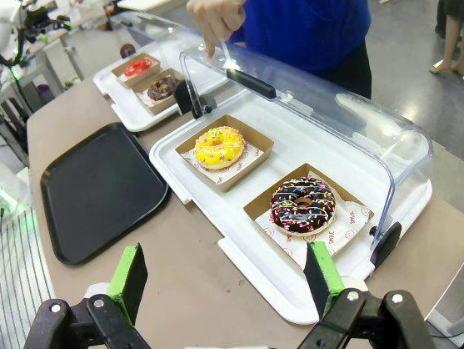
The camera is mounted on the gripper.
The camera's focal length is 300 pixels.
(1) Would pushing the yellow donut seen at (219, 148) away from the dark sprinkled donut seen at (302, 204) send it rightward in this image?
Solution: no
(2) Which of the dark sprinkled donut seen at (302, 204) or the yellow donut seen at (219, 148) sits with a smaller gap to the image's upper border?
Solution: the yellow donut
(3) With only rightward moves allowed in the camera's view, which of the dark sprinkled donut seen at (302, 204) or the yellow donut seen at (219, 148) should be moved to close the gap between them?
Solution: the yellow donut
